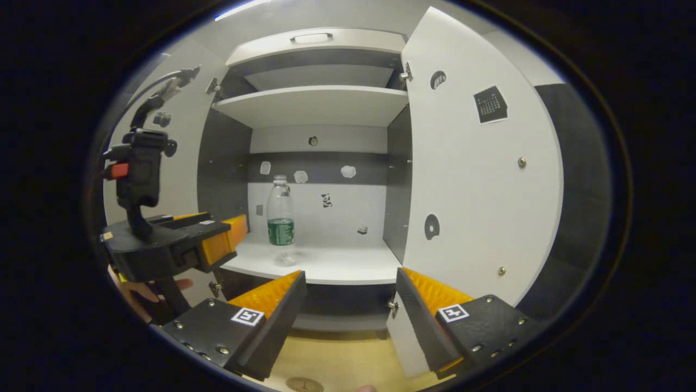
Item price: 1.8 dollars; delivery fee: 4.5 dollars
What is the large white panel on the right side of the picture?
An open cabinet door
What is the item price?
1.8 dollars
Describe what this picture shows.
A fisheye view looks into an open cabinet with white shelves and grey sides, where a clear bottle with a green label stands on the lower shelf. Two gripper fingers with orange inner pads reach in from the bottom, and another black and orange gripper device is on the left. Several stickers or small printed patches are on the cabinet's back and its open right door.
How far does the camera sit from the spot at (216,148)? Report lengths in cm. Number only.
34
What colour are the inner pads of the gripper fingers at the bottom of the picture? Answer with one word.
Orange
